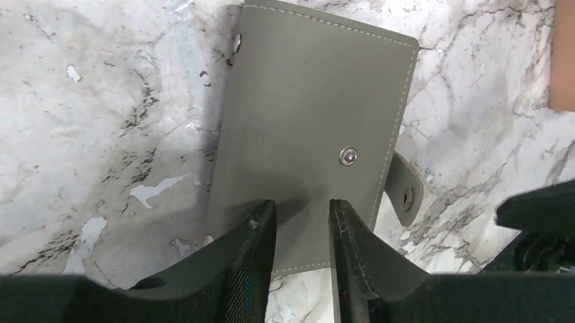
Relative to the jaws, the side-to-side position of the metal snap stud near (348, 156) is 2 cm right.
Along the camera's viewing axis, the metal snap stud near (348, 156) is 16 cm out.
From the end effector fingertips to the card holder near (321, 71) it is 5 cm.
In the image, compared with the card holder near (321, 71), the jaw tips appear lower.
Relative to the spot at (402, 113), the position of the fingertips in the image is lower.
